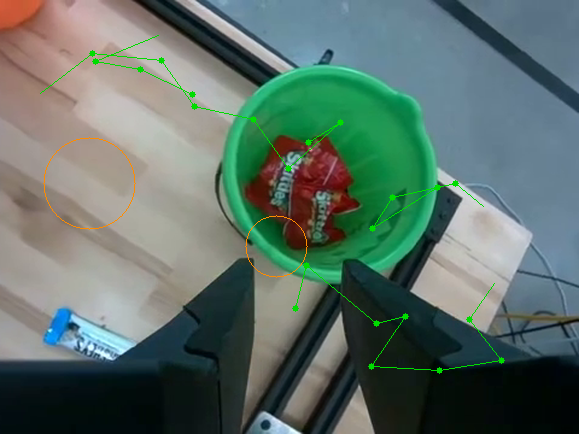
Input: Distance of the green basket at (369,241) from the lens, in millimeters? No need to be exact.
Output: 344 mm
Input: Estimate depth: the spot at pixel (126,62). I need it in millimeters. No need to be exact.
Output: 405 mm
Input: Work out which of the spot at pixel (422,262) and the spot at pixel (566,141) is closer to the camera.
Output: the spot at pixel (422,262)
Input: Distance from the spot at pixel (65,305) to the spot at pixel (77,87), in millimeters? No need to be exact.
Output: 222 mm
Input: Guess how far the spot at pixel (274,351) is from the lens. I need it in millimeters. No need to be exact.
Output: 404 mm
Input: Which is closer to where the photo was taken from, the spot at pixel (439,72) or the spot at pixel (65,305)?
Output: the spot at pixel (65,305)
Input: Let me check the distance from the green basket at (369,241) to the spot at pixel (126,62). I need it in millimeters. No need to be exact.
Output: 313 mm
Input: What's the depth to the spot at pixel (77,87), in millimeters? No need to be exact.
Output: 392 mm
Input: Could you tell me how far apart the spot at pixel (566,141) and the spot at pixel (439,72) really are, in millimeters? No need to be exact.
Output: 569 mm
